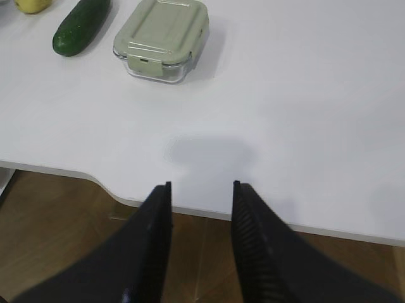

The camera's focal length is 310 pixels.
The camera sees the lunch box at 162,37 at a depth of 403 millimeters.
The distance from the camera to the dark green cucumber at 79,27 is 458 millimeters.
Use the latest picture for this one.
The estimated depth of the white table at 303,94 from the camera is 429 millimeters.
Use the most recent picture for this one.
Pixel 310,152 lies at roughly 375 millimeters from the camera.
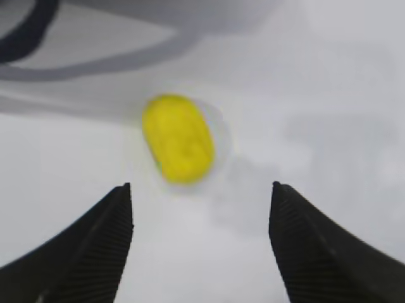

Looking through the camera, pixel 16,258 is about 213 millimeters away.
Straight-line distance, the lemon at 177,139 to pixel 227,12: 144 millimeters.
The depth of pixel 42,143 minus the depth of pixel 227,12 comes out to -60 millimeters.
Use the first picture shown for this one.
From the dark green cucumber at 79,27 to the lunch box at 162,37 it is 144 millimeters.
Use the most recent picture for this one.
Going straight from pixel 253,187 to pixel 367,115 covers 155 millimeters.
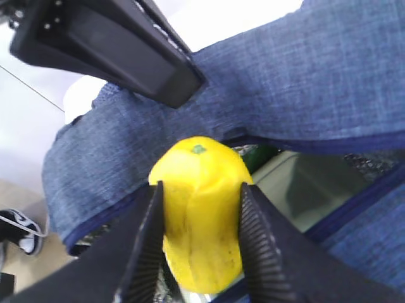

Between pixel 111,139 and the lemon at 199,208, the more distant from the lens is pixel 111,139.
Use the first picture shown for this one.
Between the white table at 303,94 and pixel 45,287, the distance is 415 millimeters.
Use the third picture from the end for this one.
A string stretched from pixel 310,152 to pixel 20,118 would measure 365 millimeters.
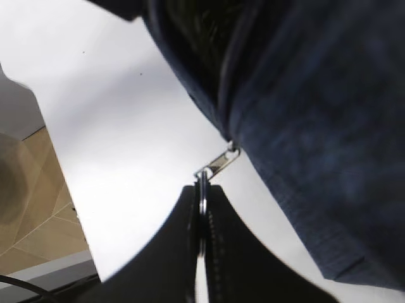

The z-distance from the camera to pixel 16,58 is 381 millimeters.
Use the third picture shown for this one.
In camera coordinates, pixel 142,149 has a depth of 155 millimeters.
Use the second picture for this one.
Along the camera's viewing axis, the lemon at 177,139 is 209 millimeters out.
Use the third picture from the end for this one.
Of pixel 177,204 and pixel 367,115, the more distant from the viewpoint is pixel 367,115.
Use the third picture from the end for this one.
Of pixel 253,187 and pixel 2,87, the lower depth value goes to pixel 2,87.
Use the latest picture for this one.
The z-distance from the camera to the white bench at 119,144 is 289 millimeters.
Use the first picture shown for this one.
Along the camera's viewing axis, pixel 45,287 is 60 millimeters out.
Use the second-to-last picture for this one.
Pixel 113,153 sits 156 millimeters from the camera.
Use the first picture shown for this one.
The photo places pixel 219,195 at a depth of 342 millimeters.
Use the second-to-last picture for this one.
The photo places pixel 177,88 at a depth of 138 millimeters.
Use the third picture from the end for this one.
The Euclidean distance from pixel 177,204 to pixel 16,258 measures 118 millimeters.
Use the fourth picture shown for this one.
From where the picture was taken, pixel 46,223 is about 1175 millimeters away.
